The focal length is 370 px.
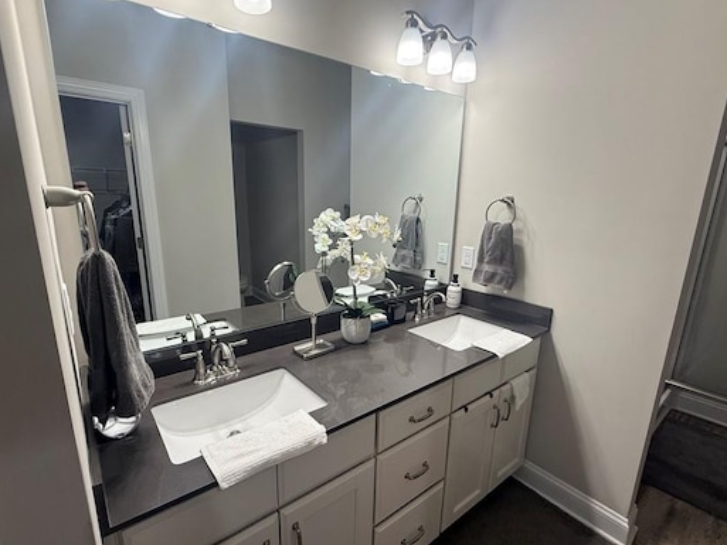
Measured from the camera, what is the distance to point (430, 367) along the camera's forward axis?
54.0 inches

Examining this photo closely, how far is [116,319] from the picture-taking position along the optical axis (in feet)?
2.55

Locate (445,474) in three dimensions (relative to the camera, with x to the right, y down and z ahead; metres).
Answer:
(0.32, 0.80, 1.45)

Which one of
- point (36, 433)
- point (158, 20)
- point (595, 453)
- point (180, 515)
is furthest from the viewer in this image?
point (595, 453)

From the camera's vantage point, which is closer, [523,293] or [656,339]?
[656,339]

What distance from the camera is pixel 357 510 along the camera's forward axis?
1.15 meters

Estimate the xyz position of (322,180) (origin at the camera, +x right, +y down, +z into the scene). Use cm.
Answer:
(-18, -39, 160)

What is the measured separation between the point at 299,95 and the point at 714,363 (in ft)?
10.1

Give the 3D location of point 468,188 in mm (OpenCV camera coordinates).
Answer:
(552, -440, 2017)

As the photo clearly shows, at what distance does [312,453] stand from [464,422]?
28.0 inches

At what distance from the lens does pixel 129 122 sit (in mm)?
1103

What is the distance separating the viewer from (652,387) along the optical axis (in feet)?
4.97

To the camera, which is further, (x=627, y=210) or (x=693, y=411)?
(x=693, y=411)

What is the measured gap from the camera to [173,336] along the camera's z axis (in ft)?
4.13

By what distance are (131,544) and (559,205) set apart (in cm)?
185

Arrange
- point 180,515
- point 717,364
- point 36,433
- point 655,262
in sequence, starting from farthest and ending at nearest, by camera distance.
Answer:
point 717,364
point 655,262
point 180,515
point 36,433

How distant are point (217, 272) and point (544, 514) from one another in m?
1.87

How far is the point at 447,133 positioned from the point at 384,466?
1.60 m

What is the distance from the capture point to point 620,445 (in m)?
1.64

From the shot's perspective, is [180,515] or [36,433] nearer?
[36,433]

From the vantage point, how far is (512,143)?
181cm

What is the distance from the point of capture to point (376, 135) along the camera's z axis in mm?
1780

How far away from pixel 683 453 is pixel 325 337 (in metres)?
2.31
